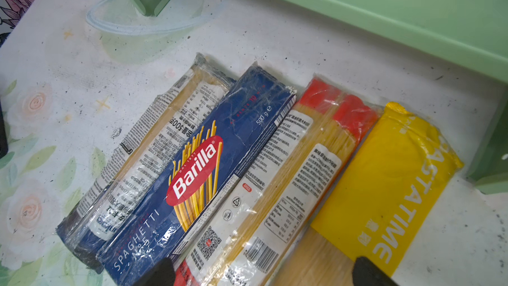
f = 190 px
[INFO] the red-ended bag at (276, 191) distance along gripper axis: 9.4 centimetres.
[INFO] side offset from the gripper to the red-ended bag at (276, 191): 1.5 centimetres right.
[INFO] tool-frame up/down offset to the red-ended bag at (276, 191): 2.4 centimetres down.
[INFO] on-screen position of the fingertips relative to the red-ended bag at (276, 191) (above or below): Below.
